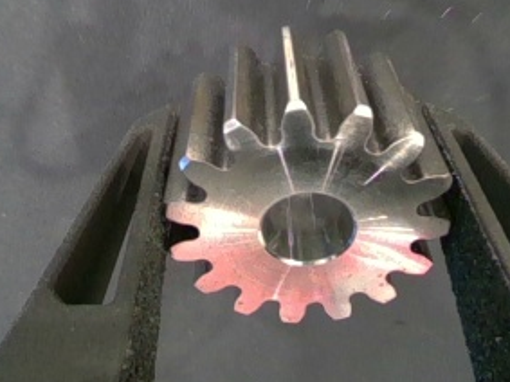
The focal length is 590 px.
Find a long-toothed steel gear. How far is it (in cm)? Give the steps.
Position in the image: (312, 166)
Opposite edges: (181, 171), (450, 182)
Size in pixels = √((450 − 181)² + (182 − 171)²) = 269 px
Actual size ≈ 4.3 cm
Distance = focal length × actual size ÷ size in pixels = 590 × 4.3 ÷ 269 = 9.4 cm
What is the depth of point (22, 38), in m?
0.17
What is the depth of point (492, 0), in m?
0.17
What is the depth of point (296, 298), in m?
0.11
